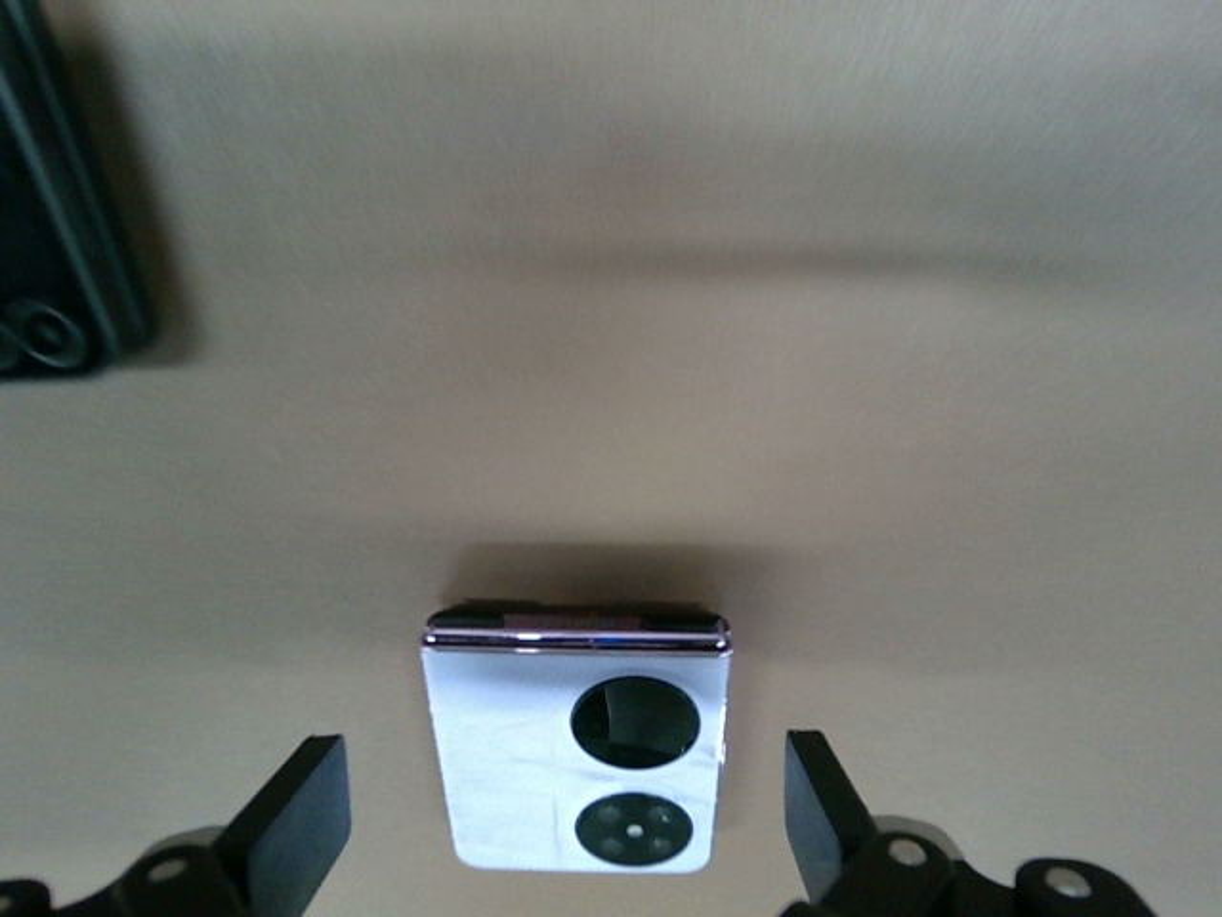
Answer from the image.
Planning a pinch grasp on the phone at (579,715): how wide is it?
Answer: 7.3 cm
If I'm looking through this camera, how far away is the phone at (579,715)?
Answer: 18.2 cm
